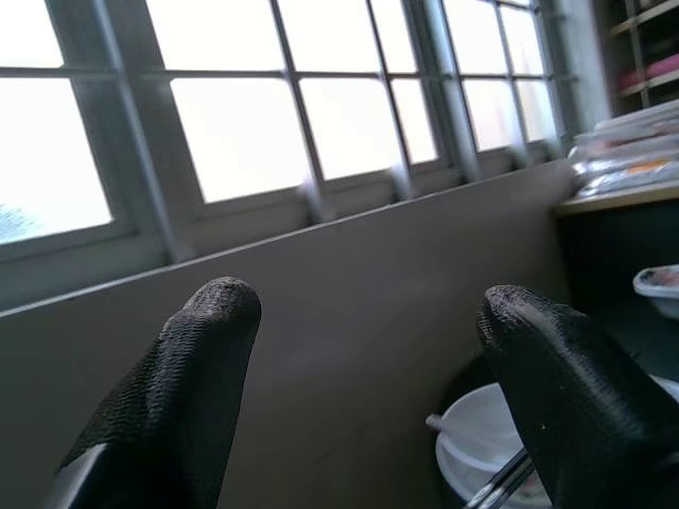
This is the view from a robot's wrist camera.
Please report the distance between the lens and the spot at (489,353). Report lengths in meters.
Depth: 0.100 m.

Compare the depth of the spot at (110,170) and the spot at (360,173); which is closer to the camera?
The spot at (110,170), I think.

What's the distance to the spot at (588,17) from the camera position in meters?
Estimated at 1.106 m.

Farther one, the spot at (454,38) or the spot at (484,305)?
The spot at (454,38) is the farther one.

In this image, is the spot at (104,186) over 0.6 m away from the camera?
no

